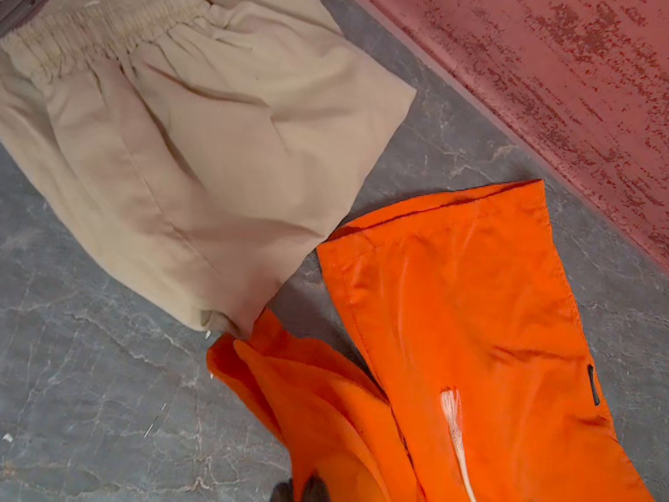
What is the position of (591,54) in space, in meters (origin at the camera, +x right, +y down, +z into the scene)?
(0.252, -0.182, 0.452)

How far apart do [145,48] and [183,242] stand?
14.6cm

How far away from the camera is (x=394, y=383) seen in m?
0.376

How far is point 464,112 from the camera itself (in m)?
0.508

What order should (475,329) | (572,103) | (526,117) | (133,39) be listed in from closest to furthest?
(133,39) → (475,329) → (572,103) → (526,117)

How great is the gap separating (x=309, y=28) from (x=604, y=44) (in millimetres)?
286

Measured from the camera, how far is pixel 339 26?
0.458 m

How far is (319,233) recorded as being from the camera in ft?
1.220

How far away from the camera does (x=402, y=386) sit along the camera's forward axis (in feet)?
1.247

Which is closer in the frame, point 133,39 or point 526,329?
point 133,39

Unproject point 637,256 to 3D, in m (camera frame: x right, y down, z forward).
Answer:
(0.387, 0.007, 0.585)

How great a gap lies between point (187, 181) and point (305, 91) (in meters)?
0.131

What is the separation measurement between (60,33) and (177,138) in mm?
101

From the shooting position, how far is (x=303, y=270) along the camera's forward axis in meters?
0.378

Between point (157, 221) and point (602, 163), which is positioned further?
point (602, 163)

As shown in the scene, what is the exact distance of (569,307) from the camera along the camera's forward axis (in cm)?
49.2

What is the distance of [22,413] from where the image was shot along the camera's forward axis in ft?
0.873
